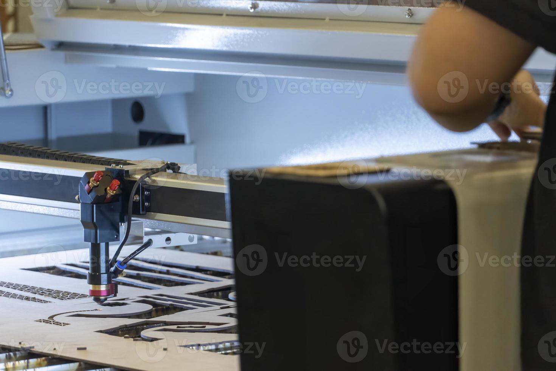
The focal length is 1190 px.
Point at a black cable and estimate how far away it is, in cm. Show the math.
Location: (131, 204)
Edges: (110, 267), (164, 163)
Apparent size = sqrt((164 - 110)^2 + (267 - 163)^2) = 117 px
True size: about 15.0 cm
Distance = focal length * true size / apparent size = 1190 * 15.0 / 117 = 152.6 cm
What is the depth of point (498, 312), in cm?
94.0
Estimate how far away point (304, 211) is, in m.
0.909
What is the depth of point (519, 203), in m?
0.943
